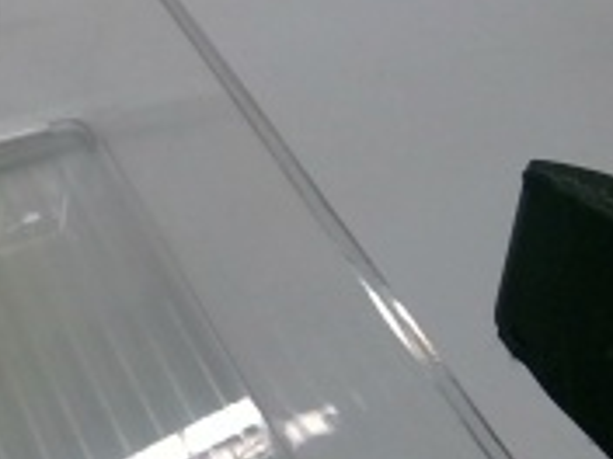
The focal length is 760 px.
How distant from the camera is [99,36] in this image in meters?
0.285

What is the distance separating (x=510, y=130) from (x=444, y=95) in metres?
0.029

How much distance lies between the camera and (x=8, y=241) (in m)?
0.218

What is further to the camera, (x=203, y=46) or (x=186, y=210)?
(x=203, y=46)

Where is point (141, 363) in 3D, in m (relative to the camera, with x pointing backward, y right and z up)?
(-0.208, -0.047, -0.038)

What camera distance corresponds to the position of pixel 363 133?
296mm

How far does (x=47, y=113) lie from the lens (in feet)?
0.830

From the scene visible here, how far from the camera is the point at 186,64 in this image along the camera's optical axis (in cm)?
29.1

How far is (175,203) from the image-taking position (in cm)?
24.7

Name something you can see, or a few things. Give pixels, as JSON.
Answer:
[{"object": "clear plastic tray", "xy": [322, 252]}]

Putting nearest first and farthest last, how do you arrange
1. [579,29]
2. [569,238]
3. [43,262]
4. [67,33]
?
[569,238] < [43,262] < [67,33] < [579,29]

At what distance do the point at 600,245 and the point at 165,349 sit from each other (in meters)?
0.146

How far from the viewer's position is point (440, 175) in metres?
0.296

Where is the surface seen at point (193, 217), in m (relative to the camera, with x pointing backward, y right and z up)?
(-0.246, -0.037, 0.004)

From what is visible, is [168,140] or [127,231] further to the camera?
[168,140]

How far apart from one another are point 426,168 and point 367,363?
0.091 meters

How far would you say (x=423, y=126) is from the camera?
0.309m

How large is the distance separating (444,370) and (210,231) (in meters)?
0.084
